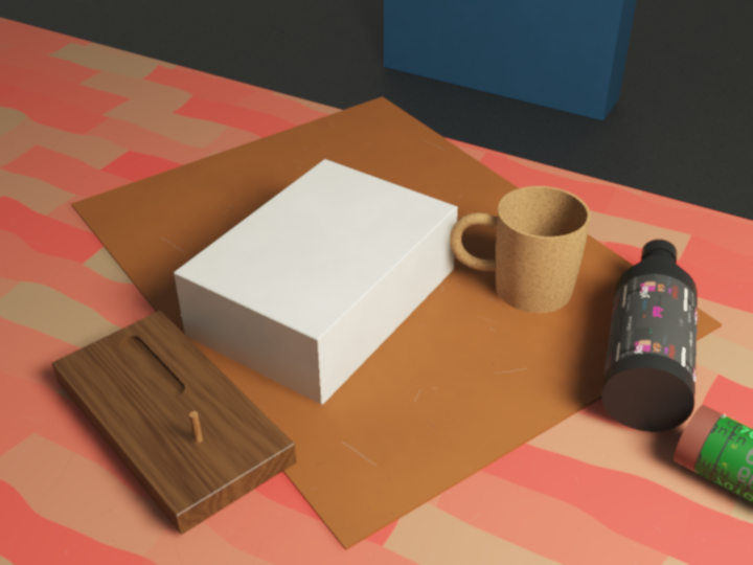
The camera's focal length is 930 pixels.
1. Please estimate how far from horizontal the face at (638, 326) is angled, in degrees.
26
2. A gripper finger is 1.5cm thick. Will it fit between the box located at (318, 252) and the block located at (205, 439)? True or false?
False.
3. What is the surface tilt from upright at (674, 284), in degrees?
73
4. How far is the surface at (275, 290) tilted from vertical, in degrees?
90
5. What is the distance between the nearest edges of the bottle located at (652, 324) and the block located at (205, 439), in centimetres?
22.6
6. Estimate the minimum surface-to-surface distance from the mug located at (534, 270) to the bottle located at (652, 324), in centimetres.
3.4
